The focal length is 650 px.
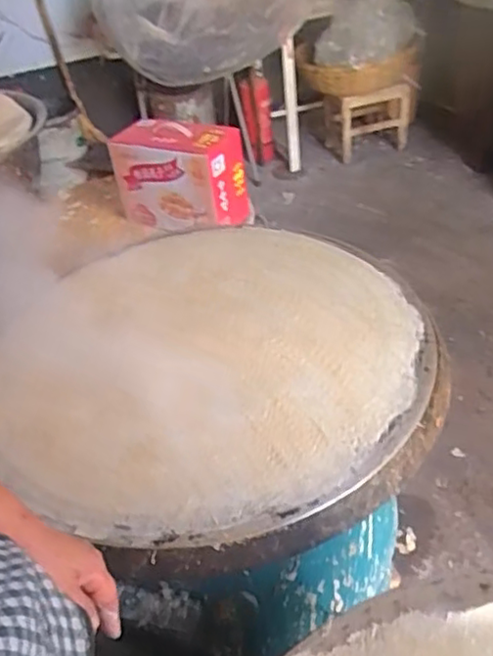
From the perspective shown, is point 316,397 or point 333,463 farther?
point 316,397

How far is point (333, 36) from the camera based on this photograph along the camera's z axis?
2.600 metres

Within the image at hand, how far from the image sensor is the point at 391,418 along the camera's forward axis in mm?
739

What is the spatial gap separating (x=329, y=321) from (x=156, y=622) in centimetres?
44.2

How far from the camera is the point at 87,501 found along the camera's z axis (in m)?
0.691

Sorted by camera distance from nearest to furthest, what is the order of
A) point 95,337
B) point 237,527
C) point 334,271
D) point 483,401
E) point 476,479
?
1. point 237,527
2. point 95,337
3. point 334,271
4. point 476,479
5. point 483,401

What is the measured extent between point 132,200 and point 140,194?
37 mm

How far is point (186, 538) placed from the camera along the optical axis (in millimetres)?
643

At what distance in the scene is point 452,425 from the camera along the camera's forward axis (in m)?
1.678

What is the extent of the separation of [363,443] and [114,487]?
278mm

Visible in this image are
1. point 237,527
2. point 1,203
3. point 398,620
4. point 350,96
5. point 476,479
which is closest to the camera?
point 398,620

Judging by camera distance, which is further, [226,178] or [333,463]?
[226,178]

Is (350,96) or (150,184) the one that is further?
(350,96)

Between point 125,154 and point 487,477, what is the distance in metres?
1.140

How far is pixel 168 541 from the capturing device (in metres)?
0.643

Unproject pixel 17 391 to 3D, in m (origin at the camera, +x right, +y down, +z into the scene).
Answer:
(-0.300, 0.083, 0.836)

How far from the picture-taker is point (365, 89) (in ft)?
8.811

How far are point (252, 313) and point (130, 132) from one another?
80.2 centimetres

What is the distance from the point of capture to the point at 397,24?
2.628 metres

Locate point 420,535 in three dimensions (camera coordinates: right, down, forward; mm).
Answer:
(390, 467, 1450)

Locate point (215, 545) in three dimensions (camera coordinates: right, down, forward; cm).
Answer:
(-3.1, 21.9, 64.2)

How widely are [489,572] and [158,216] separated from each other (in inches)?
45.25

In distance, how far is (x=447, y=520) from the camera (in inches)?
57.08
